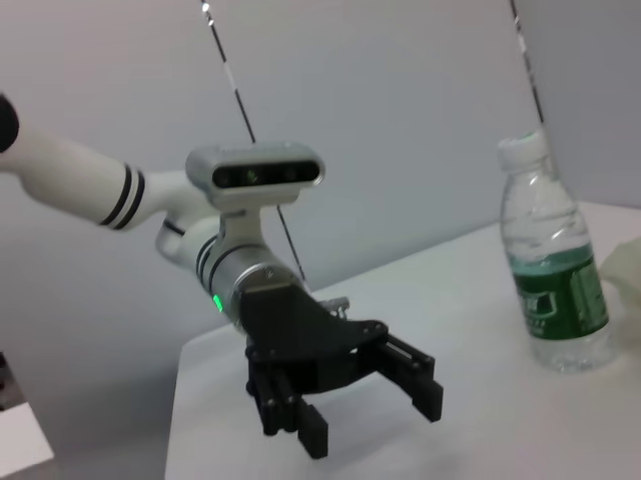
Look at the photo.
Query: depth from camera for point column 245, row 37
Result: 804mm from the camera.
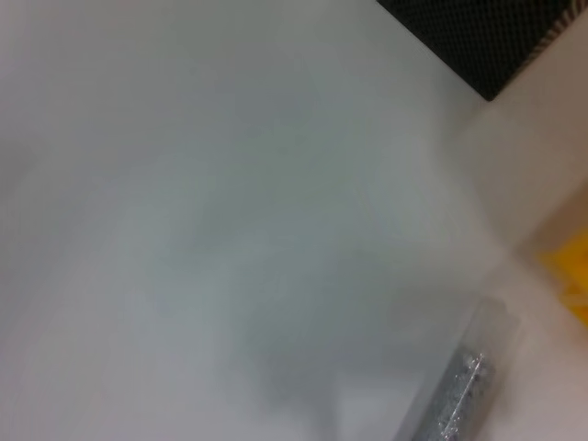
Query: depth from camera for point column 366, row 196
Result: 215mm from the camera.
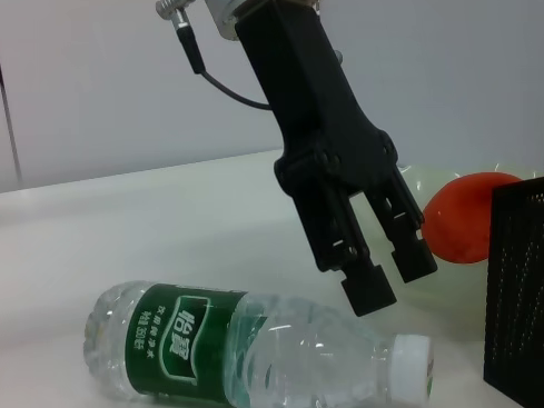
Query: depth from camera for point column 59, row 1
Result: 803mm from the camera.
